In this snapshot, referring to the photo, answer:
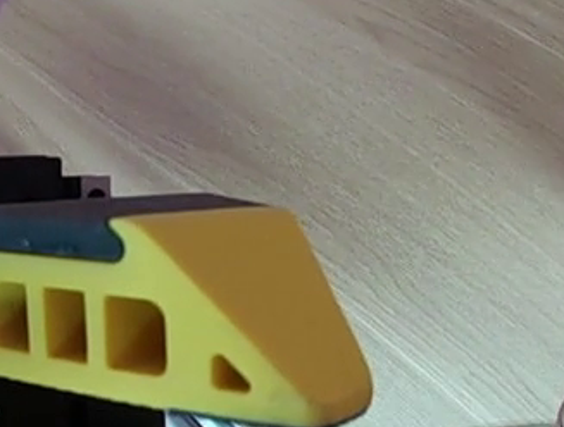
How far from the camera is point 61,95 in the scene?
53.4cm

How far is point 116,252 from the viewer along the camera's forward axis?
9.1 centimetres

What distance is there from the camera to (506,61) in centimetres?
35.8

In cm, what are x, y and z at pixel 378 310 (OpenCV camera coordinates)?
(5.1, 5.1, 38.0)

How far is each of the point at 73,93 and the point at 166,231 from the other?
0.468m

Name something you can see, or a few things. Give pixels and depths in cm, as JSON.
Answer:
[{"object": "desk", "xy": [497, 124], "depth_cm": 35.7}]

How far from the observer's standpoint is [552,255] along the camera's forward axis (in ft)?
1.099

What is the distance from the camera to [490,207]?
13.96 inches

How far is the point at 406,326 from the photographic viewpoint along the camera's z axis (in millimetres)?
370

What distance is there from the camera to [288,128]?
423 millimetres

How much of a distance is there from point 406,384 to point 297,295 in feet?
0.950

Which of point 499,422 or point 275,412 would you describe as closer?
point 275,412

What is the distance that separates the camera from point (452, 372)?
0.354 meters

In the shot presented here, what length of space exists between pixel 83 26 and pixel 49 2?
0.057 metres

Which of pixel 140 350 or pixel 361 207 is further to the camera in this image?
pixel 361 207

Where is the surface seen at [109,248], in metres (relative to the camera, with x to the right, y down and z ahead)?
(-0.022, 0.004, 0.092)

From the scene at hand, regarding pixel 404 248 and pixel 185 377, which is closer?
pixel 185 377

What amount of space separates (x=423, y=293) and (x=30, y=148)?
0.339m
